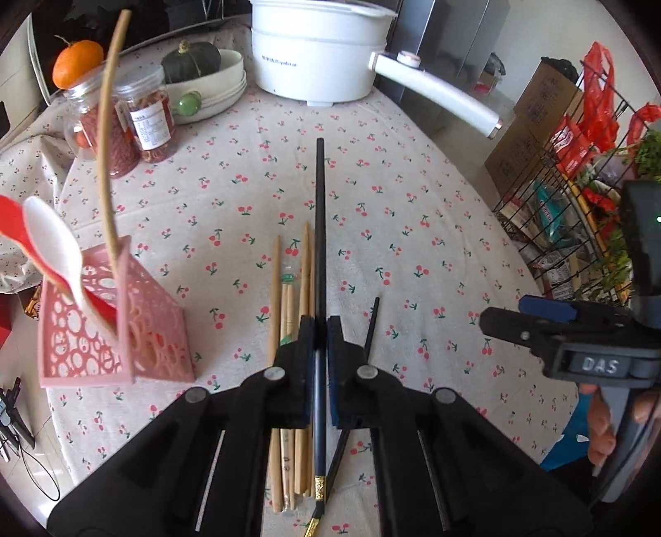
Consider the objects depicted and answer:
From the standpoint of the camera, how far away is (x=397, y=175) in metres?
0.299

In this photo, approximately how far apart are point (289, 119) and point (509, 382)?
16.85 inches

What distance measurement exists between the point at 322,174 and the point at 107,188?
13.2cm

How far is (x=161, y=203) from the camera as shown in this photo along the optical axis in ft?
0.765

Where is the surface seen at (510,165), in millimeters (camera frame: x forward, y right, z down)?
(740, 752, -372)

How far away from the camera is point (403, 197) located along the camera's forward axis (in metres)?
0.282

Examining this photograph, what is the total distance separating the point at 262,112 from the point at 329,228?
0.227 m

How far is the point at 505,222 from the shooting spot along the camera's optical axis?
1.243 ft

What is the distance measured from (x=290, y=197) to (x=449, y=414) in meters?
0.242

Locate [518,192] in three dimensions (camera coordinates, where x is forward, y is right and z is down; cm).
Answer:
(38.2, 39.9, -13.6)

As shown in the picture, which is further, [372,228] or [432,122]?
[432,122]

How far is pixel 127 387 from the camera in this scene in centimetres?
14.7

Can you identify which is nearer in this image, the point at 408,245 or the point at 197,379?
the point at 197,379

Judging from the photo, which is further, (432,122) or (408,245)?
(432,122)

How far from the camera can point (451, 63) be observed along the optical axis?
1.607 feet

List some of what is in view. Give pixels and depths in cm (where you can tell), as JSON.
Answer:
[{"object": "squash", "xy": [189, 61], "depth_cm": 23.4}, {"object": "orange", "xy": [77, 61]}, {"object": "white electric pot", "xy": [317, 48], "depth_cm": 25.4}]

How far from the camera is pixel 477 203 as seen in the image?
0.297m

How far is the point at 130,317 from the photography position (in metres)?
0.096
